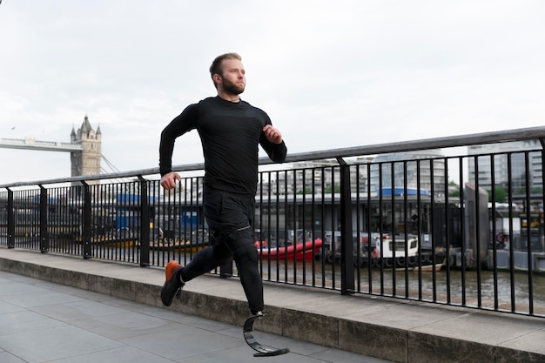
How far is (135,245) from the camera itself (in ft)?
22.4

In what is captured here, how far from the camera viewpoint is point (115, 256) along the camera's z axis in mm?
7258

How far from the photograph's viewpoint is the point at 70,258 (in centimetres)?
793

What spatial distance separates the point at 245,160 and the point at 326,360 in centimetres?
127

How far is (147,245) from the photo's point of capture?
655cm

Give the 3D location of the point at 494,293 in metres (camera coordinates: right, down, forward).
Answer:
(1.45, 0.73, 3.43)

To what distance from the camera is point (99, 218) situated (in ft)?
25.4

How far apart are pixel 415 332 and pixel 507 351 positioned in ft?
1.68

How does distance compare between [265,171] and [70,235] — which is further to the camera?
[70,235]

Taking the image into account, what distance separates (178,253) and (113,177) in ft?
4.91

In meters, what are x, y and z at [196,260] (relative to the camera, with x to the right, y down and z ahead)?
(-0.45, 0.47, 3.12)

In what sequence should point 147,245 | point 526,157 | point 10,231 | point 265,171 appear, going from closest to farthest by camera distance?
point 526,157 < point 265,171 < point 147,245 < point 10,231

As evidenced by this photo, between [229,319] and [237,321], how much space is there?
0.10 m

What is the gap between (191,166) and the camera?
5.38 meters

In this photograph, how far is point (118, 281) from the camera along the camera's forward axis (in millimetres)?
5461

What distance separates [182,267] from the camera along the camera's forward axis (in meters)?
3.26

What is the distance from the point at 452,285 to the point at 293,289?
66.9 ft

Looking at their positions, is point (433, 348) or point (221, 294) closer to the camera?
point (433, 348)

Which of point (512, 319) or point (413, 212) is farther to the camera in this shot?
point (413, 212)

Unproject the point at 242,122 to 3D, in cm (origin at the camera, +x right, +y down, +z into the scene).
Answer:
(-16, -32, 288)

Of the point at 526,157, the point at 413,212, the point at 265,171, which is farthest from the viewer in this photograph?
the point at 413,212

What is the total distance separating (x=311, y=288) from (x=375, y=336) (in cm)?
152

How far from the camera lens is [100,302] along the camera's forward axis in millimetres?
5199
